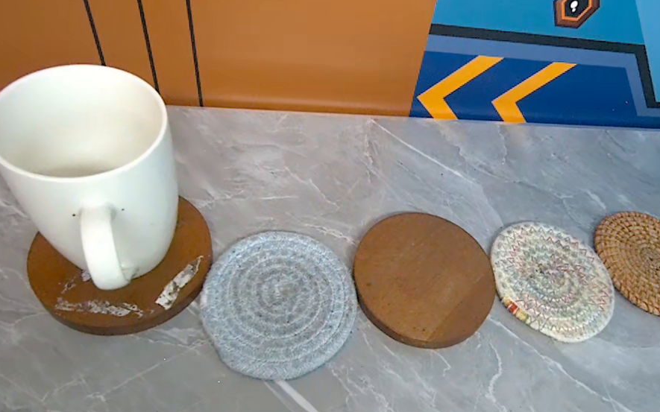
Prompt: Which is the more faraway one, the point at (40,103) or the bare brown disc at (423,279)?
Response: the bare brown disc at (423,279)

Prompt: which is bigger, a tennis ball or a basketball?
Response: A basketball is bigger than a tennis ball.

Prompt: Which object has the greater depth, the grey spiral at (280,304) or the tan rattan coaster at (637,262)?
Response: the tan rattan coaster

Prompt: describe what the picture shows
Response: A white mug sits on a worn wooden coaster at the left of a row of five coasters on a grey marbled surface, with an orange and blue printed backdrop behind.

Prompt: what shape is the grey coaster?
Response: It's round and flat.

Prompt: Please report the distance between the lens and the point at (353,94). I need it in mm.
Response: 509 mm

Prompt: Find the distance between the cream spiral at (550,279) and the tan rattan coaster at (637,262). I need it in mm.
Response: 94 mm

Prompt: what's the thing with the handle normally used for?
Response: It's used for drinking hot drinks like coffee or tea.

